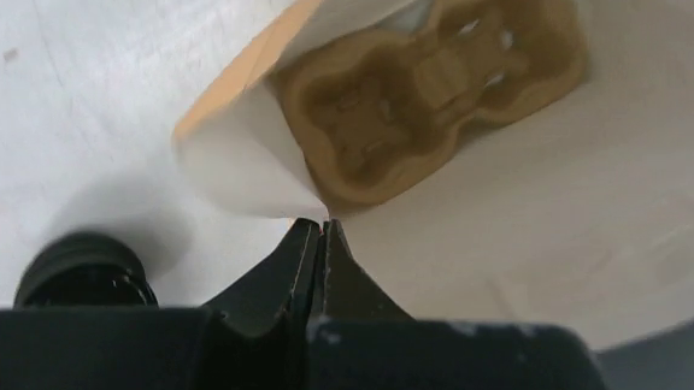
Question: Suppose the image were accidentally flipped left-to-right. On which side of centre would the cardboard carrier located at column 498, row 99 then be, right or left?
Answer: left

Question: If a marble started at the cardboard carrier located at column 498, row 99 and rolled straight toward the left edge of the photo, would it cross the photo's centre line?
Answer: yes

